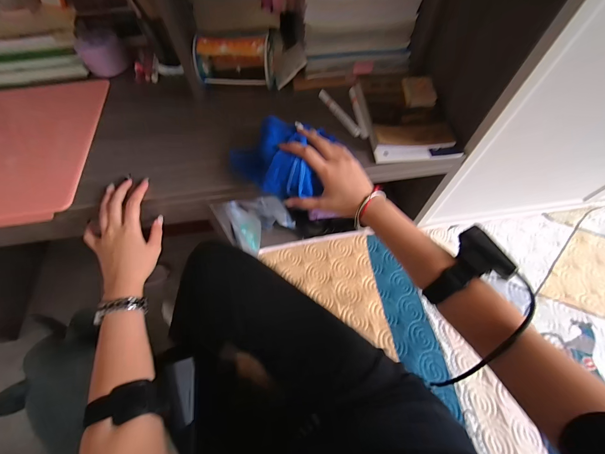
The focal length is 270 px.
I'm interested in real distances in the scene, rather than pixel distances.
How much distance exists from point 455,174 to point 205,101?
0.487 meters

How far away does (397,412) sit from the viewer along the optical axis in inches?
14.09

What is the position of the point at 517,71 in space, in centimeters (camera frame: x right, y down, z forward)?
(26.9, -19.4, 33.2)

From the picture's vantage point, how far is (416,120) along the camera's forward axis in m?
0.465

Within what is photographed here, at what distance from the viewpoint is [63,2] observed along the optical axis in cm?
54.3

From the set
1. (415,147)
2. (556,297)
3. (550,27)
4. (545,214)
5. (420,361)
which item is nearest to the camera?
(550,27)

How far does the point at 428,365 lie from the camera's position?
52.2cm

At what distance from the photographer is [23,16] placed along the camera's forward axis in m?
0.550

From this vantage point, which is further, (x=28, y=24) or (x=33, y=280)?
(x=33, y=280)

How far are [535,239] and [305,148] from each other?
685 millimetres

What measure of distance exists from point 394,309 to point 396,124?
0.388 m

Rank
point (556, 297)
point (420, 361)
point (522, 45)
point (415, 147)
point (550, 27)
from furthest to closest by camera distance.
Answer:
point (556, 297)
point (420, 361)
point (415, 147)
point (522, 45)
point (550, 27)

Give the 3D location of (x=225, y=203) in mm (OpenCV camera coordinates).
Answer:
(-148, -45, 510)

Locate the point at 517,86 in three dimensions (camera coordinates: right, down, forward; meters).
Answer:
(0.272, -0.177, 0.336)

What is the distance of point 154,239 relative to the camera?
1.366 ft

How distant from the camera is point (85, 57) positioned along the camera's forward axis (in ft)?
1.725

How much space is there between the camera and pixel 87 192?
425mm

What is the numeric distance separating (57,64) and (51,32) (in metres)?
0.058

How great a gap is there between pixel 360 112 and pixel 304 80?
150 millimetres

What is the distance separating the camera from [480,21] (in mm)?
367

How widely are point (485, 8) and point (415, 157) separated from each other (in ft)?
0.669

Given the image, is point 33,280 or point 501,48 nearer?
point 501,48
